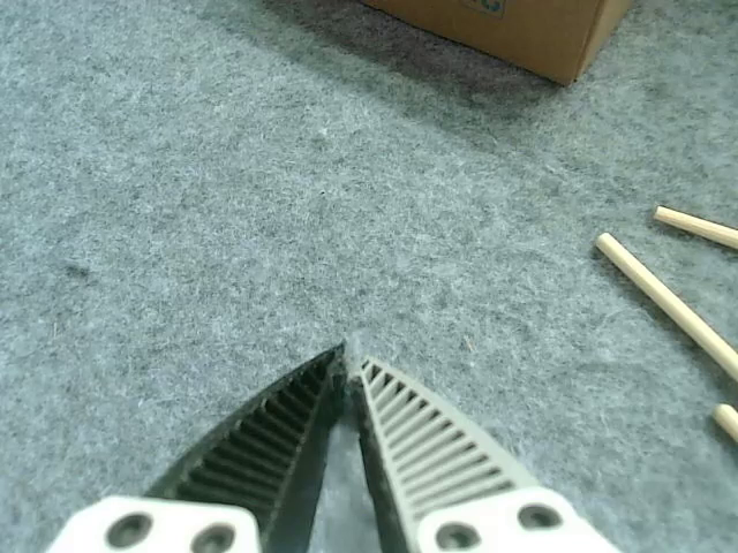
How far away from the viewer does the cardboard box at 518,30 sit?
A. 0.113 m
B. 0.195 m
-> B
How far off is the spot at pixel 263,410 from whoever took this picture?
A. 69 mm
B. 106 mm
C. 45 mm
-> B
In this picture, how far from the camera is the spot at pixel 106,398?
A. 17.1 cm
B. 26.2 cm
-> A
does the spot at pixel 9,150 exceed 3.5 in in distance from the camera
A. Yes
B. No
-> A
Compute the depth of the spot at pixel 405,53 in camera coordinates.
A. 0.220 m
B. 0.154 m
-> A
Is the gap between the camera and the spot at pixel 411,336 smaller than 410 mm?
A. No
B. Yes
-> B
